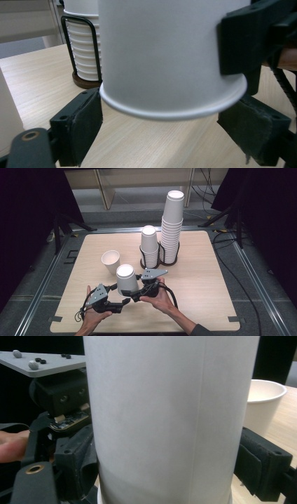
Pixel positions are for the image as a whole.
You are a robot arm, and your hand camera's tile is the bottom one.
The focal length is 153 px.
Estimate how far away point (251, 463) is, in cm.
7.1
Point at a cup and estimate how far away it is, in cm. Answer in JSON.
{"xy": [168, 406], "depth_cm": 4.8}
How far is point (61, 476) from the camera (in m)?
0.063
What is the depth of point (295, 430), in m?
0.284
